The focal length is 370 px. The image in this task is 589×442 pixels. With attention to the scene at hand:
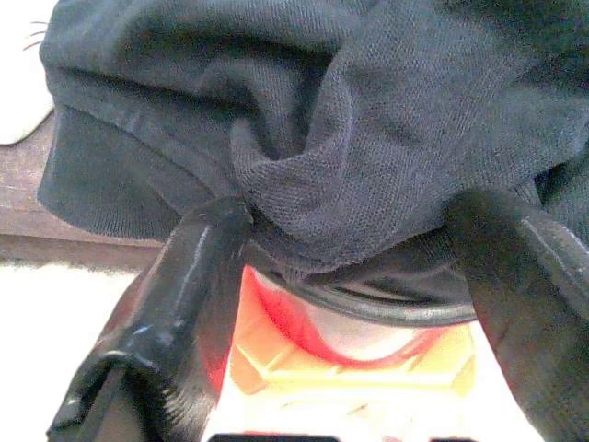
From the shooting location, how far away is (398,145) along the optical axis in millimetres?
96

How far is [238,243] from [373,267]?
44mm

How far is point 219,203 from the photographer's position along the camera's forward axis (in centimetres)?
8.6

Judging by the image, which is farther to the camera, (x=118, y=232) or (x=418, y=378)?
(x=418, y=378)

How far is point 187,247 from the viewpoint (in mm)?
67

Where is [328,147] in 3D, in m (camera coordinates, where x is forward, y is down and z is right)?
(0.088, -0.016, 0.008)

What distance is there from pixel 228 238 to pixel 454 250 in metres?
0.058

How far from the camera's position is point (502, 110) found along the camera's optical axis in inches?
3.92

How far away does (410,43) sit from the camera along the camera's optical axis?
8.9 cm

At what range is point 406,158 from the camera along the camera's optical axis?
3.79 inches

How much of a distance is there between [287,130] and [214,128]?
0.027 meters

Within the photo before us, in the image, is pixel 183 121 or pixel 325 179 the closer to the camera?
pixel 325 179

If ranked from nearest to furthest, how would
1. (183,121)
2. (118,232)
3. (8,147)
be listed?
(183,121)
(118,232)
(8,147)

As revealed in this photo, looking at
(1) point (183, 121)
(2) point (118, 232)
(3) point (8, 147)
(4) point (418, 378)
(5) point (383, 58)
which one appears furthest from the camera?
(3) point (8, 147)

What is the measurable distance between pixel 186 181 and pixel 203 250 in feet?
0.191

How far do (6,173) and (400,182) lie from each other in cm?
76.3

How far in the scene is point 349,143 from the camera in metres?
0.093

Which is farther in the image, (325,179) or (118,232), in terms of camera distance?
(118,232)

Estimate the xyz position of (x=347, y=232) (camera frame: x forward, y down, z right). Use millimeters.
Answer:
(93, 4, 13)

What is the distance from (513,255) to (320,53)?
66 mm

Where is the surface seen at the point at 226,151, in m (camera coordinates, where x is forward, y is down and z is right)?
(0.106, -0.018, -0.019)

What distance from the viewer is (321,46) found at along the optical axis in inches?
3.67

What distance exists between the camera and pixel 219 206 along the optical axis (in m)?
0.083
